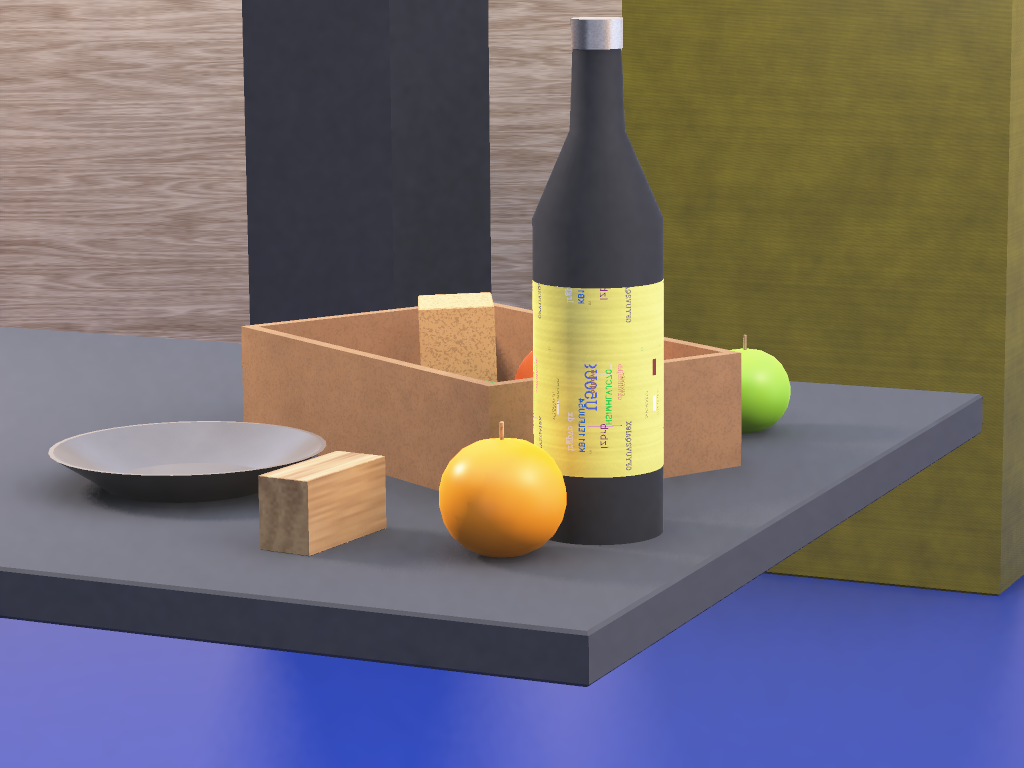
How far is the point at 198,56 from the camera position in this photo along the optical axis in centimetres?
531.1

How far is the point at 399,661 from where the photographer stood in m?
1.543

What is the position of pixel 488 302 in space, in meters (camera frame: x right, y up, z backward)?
(-0.015, 0.054, -1.919)

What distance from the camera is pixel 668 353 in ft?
6.355

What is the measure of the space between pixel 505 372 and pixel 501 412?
1.031 feet

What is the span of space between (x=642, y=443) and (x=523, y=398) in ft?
0.432

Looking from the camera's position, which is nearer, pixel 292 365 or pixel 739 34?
pixel 292 365

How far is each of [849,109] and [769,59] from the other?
0.448 ft

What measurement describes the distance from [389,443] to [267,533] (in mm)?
215

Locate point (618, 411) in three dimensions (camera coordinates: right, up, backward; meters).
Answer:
(0.061, -0.016, -1.670)

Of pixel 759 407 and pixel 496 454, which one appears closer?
pixel 496 454

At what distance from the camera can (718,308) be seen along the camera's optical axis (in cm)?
419.6

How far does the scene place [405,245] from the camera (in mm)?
4224

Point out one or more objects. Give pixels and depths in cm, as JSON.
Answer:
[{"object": "bottle", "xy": [600, 310], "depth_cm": 165.9}, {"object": "box", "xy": [458, 334], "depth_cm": 190.2}]

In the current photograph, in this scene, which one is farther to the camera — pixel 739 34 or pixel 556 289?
pixel 739 34

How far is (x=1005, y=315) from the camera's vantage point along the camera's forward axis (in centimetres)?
401.8

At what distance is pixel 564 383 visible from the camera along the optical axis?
1672mm

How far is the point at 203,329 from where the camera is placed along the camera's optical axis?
5400mm
